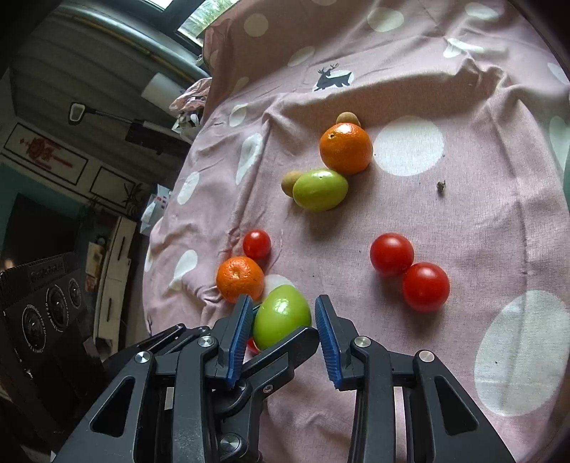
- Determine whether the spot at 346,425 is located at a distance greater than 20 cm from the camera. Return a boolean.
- False
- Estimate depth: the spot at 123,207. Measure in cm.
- 176.8 cm
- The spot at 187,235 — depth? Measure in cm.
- 32.6 cm
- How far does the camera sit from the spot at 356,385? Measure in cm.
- 6.3 cm
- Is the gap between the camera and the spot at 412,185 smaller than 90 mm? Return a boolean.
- False
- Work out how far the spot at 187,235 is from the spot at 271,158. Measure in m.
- 0.184 m
